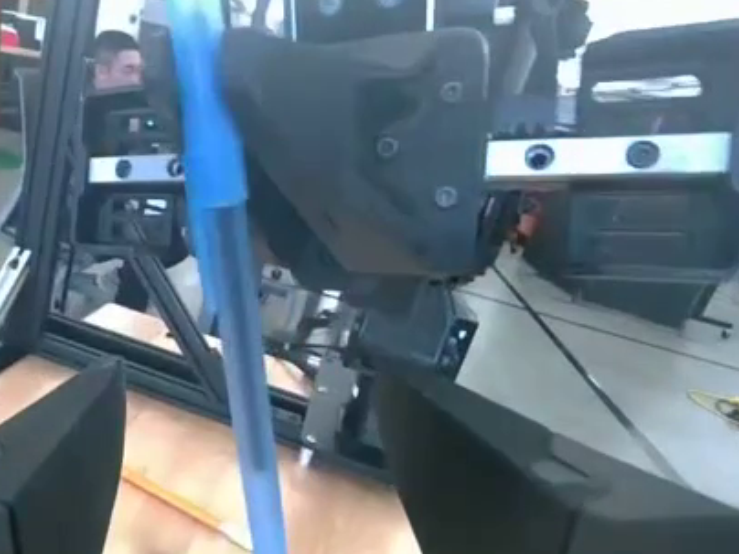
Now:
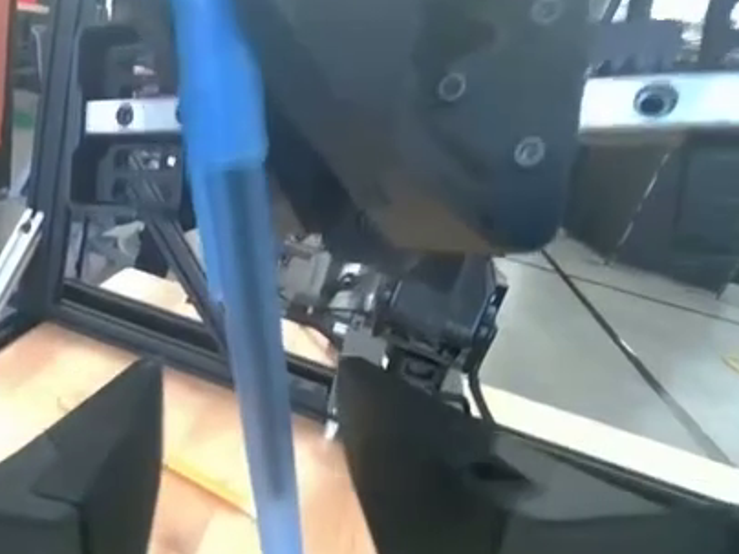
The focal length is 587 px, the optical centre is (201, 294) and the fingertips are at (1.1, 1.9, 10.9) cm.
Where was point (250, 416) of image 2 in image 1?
[239, 416]
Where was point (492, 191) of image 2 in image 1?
[422, 226]
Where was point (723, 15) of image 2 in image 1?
[588, 93]
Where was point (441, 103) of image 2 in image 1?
[379, 159]
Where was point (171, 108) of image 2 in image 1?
[163, 164]
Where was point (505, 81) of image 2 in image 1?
[427, 143]
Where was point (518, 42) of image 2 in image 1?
[435, 113]
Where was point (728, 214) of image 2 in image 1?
[603, 243]
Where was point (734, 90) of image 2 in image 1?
[595, 148]
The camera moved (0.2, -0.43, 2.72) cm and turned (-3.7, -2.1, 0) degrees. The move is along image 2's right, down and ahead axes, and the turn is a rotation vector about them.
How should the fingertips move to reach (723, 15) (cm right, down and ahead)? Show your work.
Match in image 1: (588, 93)
Lens distortion: small
Without the rotation = (588, 93) rotated by (3.7, 2.1, 0) degrees = (630, 44)
Disparity in x = 630 - 723 = -93 px
Pixels from centre = 630 - 201 = 429 px
Depth = (focal length · move right - pixels from centre · move ahead) / disparity = (587 · 0.2 - 429 · 2.72) / (-93) = (117.4 - 1166.88) / (-93) = -1049.48 / (-93) = 11.3 cm
Right of the camera ≈ 10.2 cm
Down from the camera ≈ -5.4 cm
Offset = (right, down, depth) - fingertips = (10.2, -5.4, 11.3) - (1.1, 1.9, 10.9) = (9.1, -7.3, 0.4) cm
Between the fingers? no
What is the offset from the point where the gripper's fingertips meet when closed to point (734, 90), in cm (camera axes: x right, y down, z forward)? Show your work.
Match in image 1: (595, 148)
Lens distortion: small
Without the rotation = (595, 148) rotated by (3.7, 2.1, 0) degrees = (635, 103)
Disparity in x = 635 - 734 = -99 px
Pixels from centre = 635 - 201 = 434 px
Depth = (focal length · move right - pixels from centre · move ahead) / disparity = (587 · 0.2 - 434 · 2.72) / (-99) = (117.4 - 1180.48) / (-99) = -1063.08 / (-99) = 10.7 cm
Right of the camera = (x - centre x) · depth / focal length = (734 - 201) · 10.7 / 587 = 9.7 cm
Down from the camera = (y - centre y) · depth / focal length = (90 - 294) · 10.7 / 587 = -3.7 cm
Offset = (right, down, depth) - fingertips = (9.7, -3.7, 10.7) - (1.1, 1.9, 10.9) = (8.6, -5.6, -0.2) cm
Between the fingers? no
